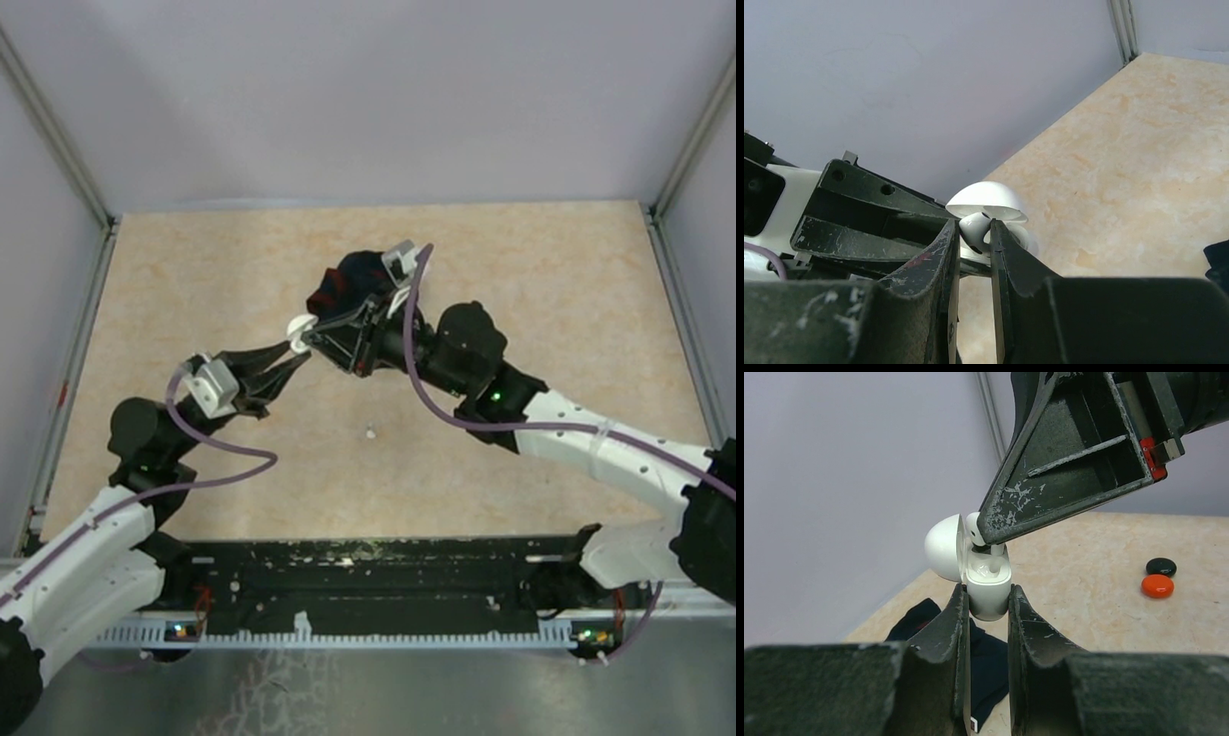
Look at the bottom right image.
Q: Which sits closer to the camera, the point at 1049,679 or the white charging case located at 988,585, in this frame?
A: The point at 1049,679
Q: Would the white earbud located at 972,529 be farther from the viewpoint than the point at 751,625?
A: No
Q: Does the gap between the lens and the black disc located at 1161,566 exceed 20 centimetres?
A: Yes
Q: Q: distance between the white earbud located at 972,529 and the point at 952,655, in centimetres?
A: Approx. 7.1 centimetres
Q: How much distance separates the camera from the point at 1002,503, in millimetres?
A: Approx. 127 millimetres
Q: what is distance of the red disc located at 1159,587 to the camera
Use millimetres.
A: Approx. 490 millimetres
